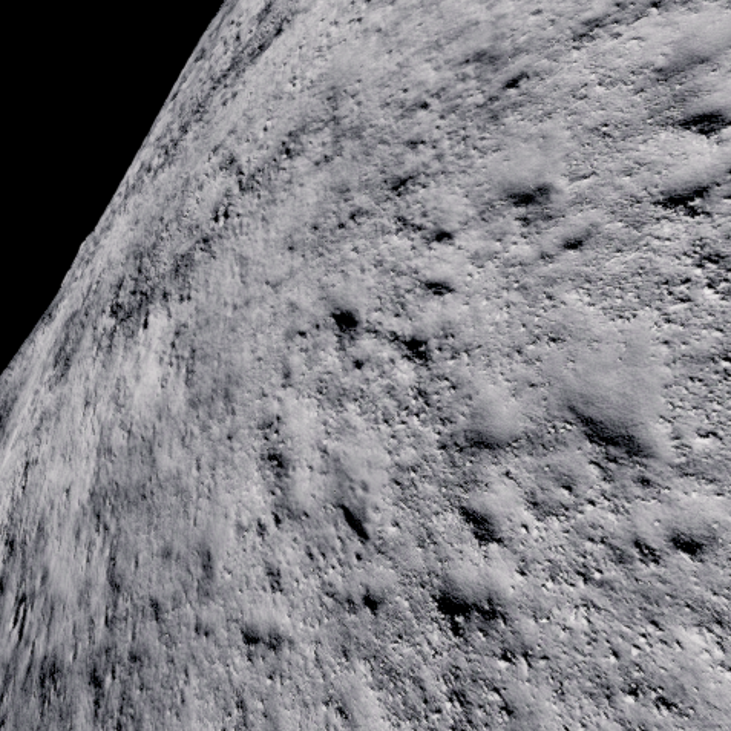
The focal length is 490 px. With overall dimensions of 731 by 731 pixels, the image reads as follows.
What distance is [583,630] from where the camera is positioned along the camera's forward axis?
16.0 feet

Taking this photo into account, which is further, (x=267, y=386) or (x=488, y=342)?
(x=267, y=386)

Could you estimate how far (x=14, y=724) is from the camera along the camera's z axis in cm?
1300

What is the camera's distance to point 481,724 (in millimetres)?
5134

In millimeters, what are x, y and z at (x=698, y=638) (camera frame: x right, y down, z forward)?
(3060, 2511, 4212)

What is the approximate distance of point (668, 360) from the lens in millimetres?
5412

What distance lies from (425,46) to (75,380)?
2276 cm

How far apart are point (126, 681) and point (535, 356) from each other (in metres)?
10.7

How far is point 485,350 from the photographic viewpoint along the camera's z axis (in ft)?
23.8

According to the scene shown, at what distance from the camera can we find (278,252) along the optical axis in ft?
45.2

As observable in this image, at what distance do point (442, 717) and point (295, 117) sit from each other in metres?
17.4

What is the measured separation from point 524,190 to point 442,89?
14.3 feet

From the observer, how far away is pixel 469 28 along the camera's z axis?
11.1m

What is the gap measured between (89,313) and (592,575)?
34397mm

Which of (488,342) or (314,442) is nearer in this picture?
(488,342)

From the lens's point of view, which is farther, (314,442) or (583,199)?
(314,442)

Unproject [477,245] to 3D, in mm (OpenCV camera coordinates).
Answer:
(1877, -1963, 8268)

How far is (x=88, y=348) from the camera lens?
2712 centimetres

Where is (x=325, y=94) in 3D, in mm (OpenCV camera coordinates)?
(-1192, -8309, 15888)

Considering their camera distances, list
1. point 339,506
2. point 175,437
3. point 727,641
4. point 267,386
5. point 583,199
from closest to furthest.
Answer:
1. point 727,641
2. point 583,199
3. point 339,506
4. point 267,386
5. point 175,437

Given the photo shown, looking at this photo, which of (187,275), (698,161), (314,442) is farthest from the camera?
(187,275)

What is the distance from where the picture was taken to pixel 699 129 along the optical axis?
6.28 m

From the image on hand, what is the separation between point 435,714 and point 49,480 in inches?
821
